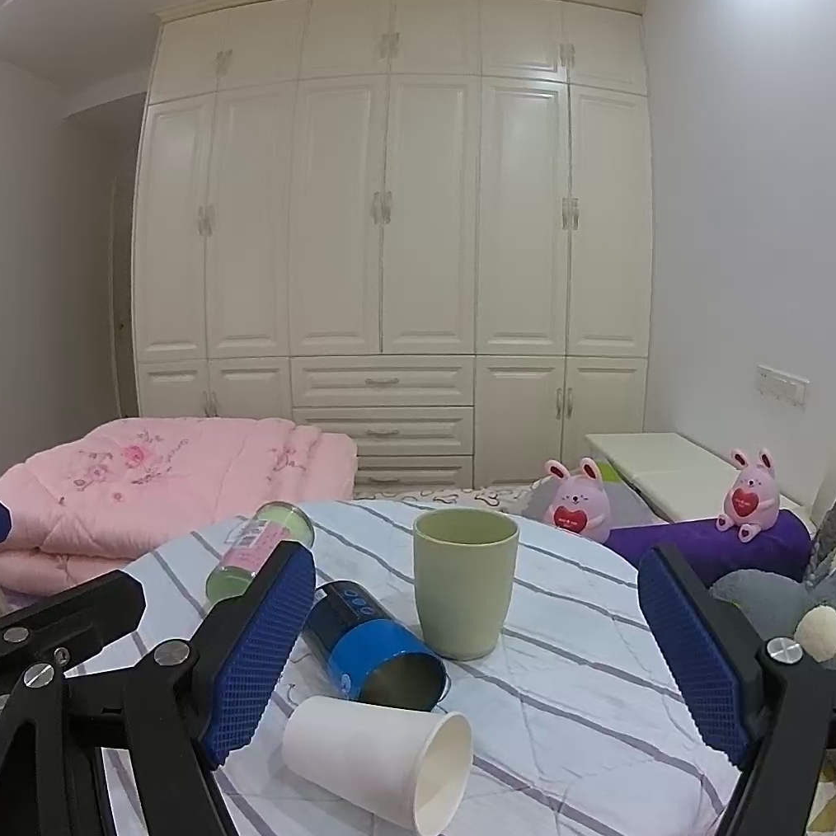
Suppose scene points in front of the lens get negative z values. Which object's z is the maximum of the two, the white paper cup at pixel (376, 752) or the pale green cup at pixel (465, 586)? the white paper cup
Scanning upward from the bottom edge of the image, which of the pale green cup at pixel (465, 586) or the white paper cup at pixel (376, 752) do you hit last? the pale green cup
